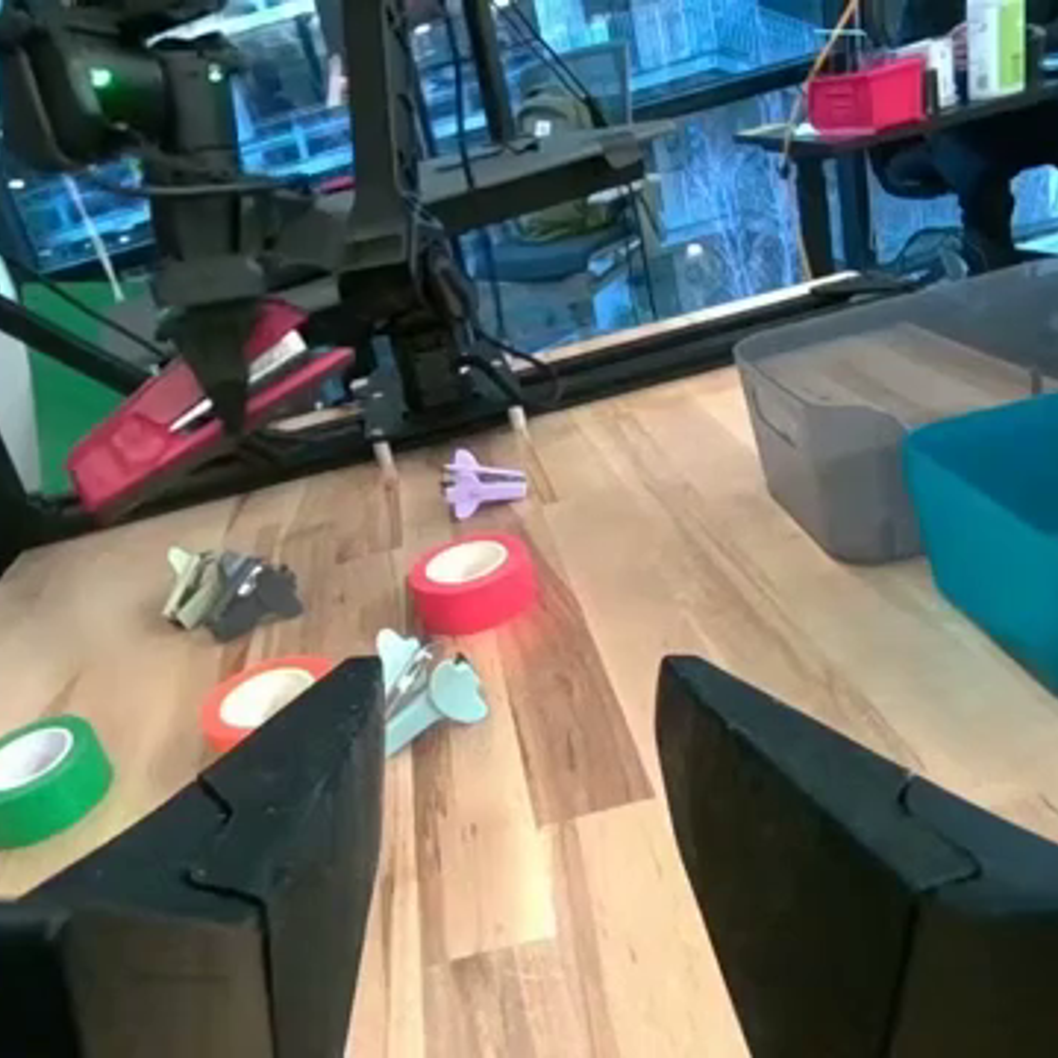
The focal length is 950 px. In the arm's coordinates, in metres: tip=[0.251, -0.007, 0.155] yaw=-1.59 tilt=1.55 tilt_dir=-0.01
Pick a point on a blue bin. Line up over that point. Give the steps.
Blue bin: pixel (1018, 468)
Spot straight below the gripper: below the picture
Gap right in the picture ≈ 0.210 m
Gap up in the picture ≈ 0.288 m
Picture right, in the arm's axes = (cos(yaw), sin(yaw)) = (cos(-1.59), sin(-1.59)) = (-0.019, -1.000)
Picture up, in the arm's axes = (-sin(yaw), cos(yaw)) = (1.000, -0.019)
Move = gap right * picture right + gap up * picture up = 0.210 * (-0.019, -1.000) + 0.288 * (1.000, -0.019) = (0.284, -0.215) m
New position = tip + move = (0.251, -0.007) + (0.284, -0.215) = (0.535, -0.222) m
Distance to move = sqrt(0.284^2 + (-0.215)^2) = 0.356 m
Already lined up (within 0.02 m)? 0.356 >= 0.02, so no
